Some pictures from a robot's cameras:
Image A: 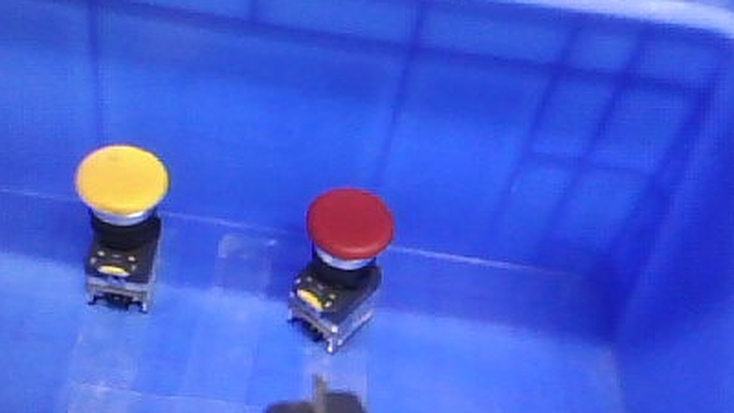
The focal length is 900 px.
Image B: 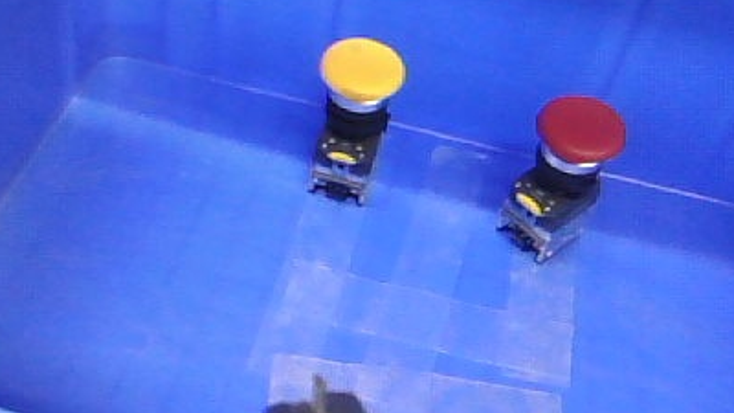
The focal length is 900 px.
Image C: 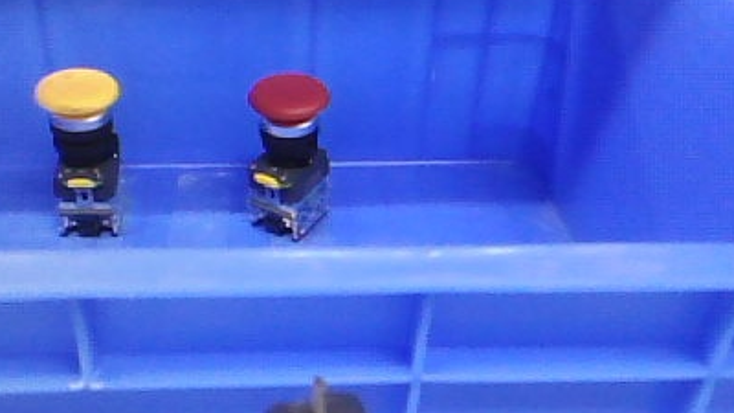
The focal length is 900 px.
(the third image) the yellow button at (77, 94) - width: 3.8 centimeters
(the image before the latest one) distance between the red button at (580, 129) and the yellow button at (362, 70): 9.9 centimeters
